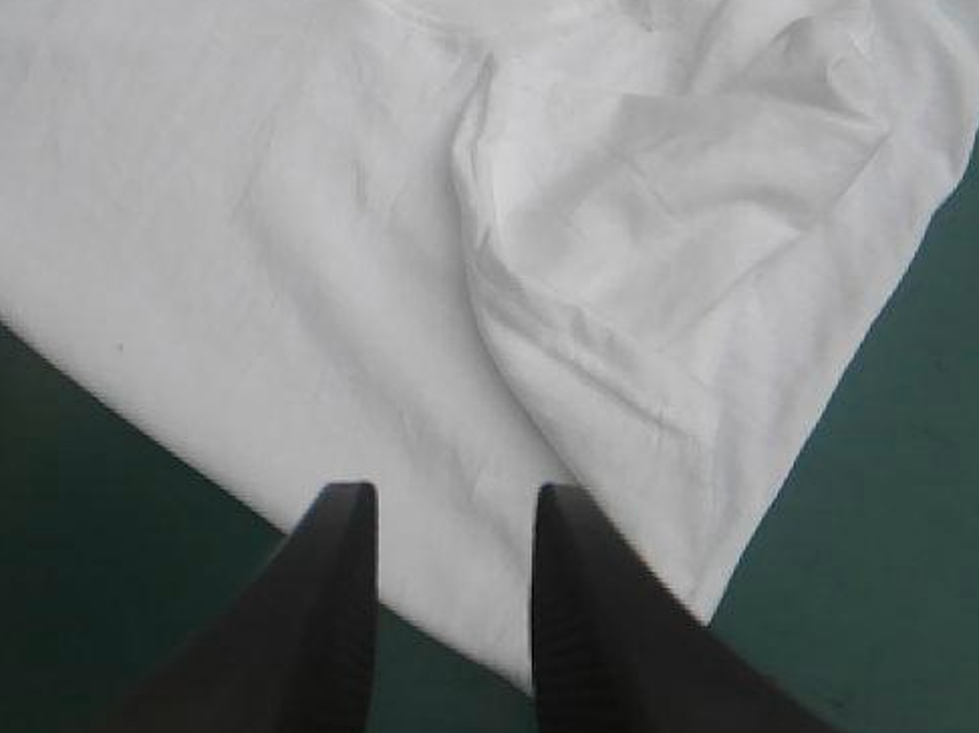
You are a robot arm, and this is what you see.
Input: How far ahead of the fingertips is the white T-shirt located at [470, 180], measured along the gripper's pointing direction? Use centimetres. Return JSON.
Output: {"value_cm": 22.6}
